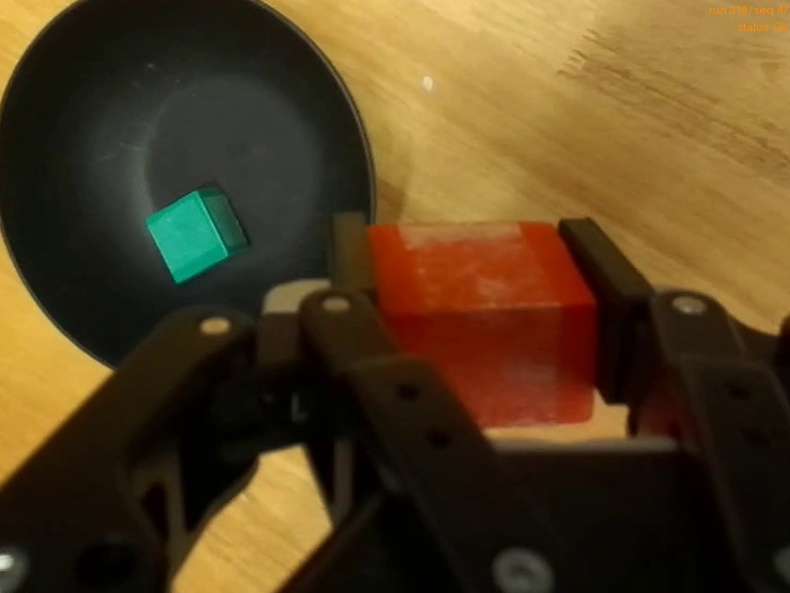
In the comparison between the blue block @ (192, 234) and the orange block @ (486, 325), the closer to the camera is the orange block.
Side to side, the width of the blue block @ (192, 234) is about 4.0 cm.
